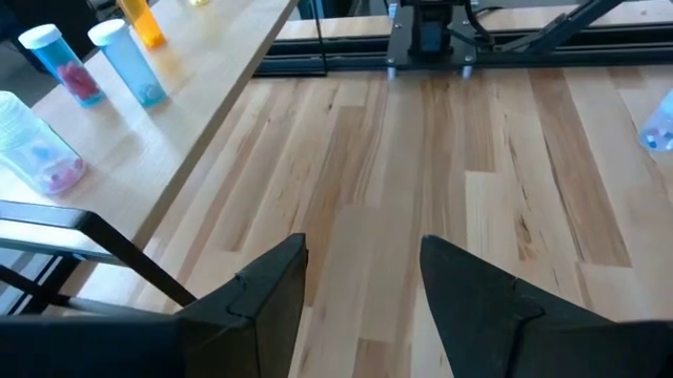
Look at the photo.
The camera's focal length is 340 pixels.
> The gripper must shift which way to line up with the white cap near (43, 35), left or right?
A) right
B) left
B) left
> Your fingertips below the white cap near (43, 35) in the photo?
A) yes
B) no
A) yes
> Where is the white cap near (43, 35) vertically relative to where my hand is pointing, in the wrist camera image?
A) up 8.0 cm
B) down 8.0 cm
A) up 8.0 cm
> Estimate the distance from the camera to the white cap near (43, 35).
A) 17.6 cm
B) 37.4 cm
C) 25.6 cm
C) 25.6 cm
